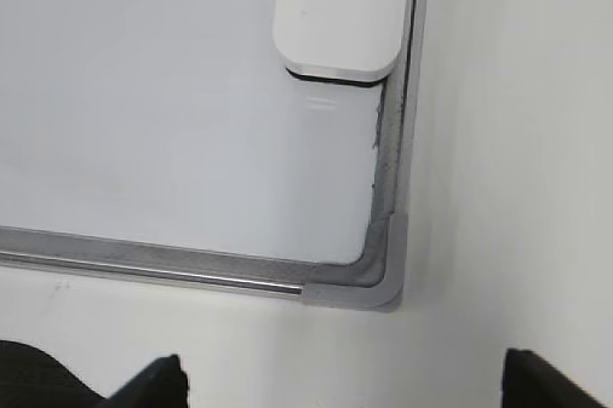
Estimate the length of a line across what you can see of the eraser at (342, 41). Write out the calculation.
True size ≈ 6.0 cm
Edges: (274, 41), (401, 41)
Apparent size = 401 − 274 = 127 px
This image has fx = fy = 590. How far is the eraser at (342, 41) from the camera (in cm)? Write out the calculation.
Depth = focal length × true size / apparent size = 590 × 6.0 / 127 = 27.9 cm
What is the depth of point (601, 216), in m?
0.303
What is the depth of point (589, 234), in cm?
30.2
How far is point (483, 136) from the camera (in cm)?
31.1
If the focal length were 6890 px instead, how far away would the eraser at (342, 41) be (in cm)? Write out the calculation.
Depth = focal length × true size / apparent size = 6890 × 6.0 / 127 = 325.5 cm
